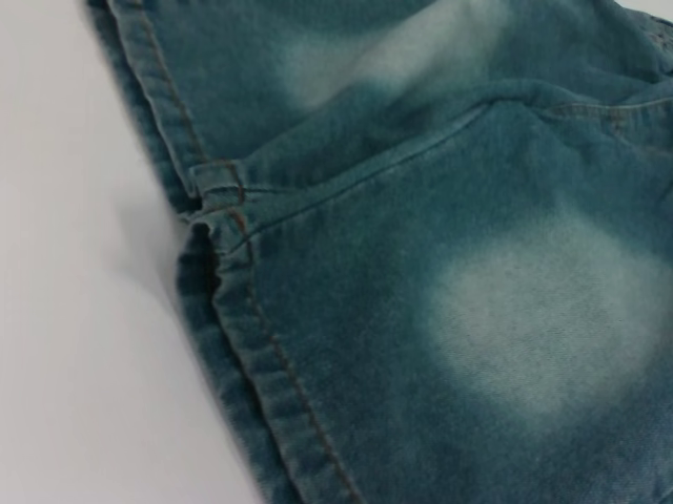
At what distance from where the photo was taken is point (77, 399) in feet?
0.66

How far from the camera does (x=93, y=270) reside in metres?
0.23

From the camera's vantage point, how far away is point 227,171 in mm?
247

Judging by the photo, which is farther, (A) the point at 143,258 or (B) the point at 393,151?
(B) the point at 393,151

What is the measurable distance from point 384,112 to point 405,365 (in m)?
0.14

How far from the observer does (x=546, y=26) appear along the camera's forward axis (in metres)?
0.44

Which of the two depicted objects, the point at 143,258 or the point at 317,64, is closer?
the point at 143,258

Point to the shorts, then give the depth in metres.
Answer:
(263, 368), 0.230 metres

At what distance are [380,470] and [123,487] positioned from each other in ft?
0.28

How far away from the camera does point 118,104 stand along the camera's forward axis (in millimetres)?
289

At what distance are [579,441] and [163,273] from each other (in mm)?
179

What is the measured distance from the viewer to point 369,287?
0.27 m

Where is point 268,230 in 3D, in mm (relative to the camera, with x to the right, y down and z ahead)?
(-24, -10, 252)

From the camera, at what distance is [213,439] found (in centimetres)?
21.1

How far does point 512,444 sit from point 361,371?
0.217ft

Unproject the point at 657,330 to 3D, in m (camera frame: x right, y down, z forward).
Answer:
(0.160, 0.036, 0.316)

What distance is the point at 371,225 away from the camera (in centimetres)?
29.2
